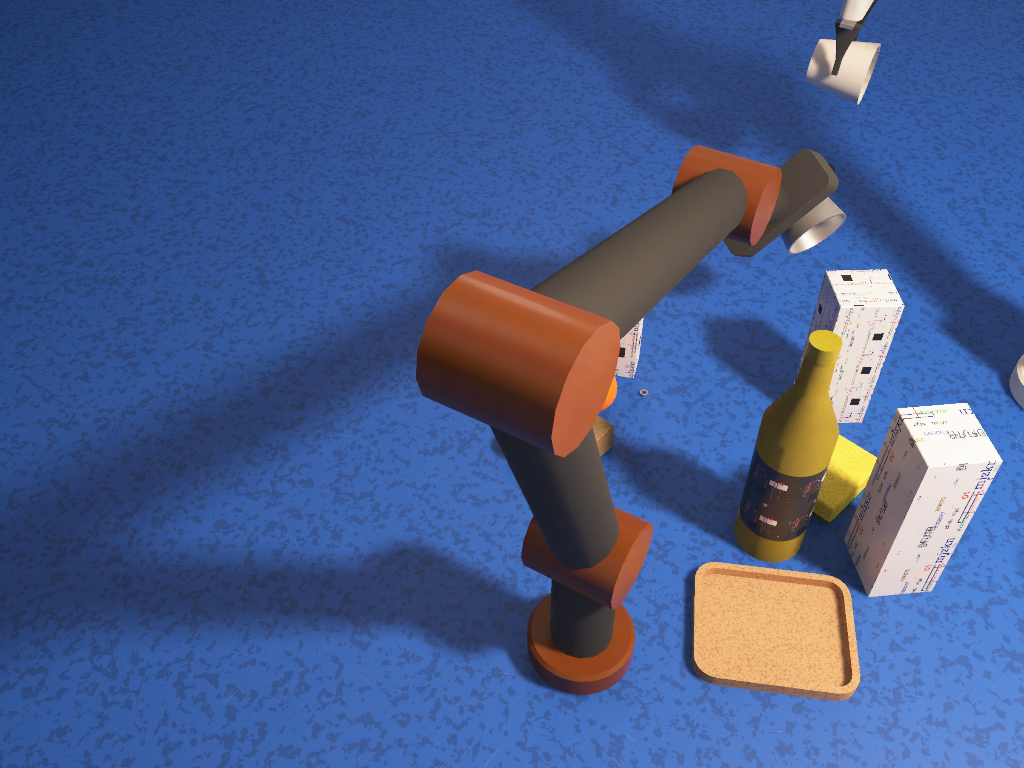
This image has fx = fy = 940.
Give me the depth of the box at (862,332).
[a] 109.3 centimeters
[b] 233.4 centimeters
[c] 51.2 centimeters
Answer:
[a] 109.3 centimeters
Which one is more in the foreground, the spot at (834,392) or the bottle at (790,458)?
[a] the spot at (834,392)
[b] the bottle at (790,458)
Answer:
[b] the bottle at (790,458)
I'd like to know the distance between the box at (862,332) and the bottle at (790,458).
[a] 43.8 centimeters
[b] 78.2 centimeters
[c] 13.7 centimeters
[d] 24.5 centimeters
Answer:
[d] 24.5 centimeters
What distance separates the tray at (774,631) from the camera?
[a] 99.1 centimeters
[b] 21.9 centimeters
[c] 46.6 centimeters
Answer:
[a] 99.1 centimeters
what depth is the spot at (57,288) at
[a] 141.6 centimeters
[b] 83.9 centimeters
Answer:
[a] 141.6 centimeters
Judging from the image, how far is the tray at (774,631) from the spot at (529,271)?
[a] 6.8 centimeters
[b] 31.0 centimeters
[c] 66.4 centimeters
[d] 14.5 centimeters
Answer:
[c] 66.4 centimeters
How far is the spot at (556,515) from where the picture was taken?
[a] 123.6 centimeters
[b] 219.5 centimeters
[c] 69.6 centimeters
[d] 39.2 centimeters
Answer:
[c] 69.6 centimeters
